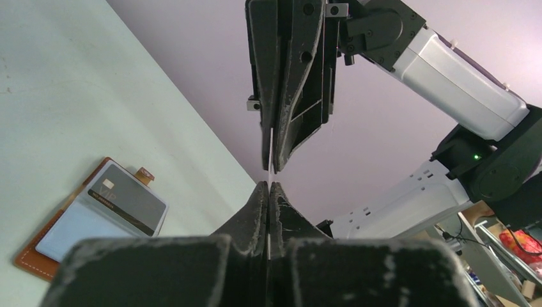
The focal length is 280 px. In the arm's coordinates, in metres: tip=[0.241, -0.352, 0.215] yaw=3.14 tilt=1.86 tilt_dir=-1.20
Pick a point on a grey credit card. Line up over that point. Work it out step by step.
Grey credit card: at (117, 191)
Going straight down, the gripper lands: below the picture
Offset right in the picture ≈ -0.041 m
Offset up in the picture ≈ 0.140 m
Picture right, in the arm's axes = (cos(yaw), sin(yaw)) = (cos(3.14), sin(3.14)) = (-1.000, 0.002)
Picture up, in the arm's axes = (-sin(yaw), cos(yaw)) = (-0.002, -1.000)
Move = offset right · picture right + offset up · picture up = -0.041 · (-1.000, 0.002) + 0.140 · (-0.002, -1.000) = (0.041, -0.140) m
Goal = tip + move = (0.241, -0.352) + (0.041, -0.140) = (0.282, -0.492) m
Distance to move = √(0.041² + (-0.140)²) = 0.146 m
Lined up before the move (within 0.02 m)? 0.146 ≥ 0.02, so no
